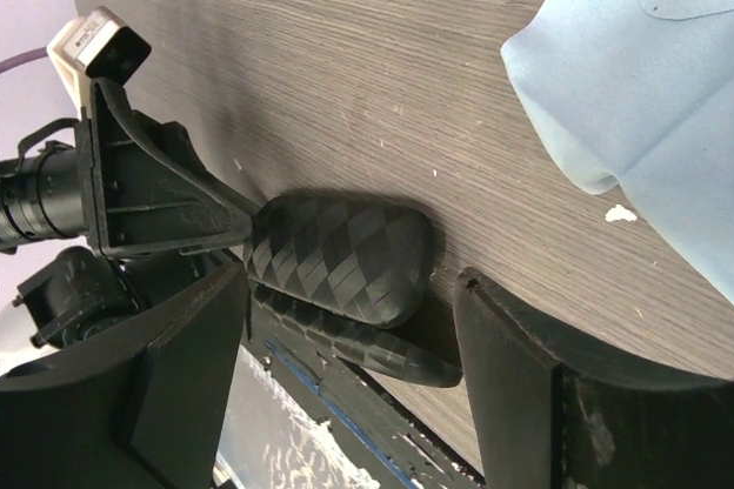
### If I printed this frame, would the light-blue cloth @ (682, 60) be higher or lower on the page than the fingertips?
higher

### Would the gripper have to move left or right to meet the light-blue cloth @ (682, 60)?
right

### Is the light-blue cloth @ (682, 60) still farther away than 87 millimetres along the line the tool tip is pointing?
no

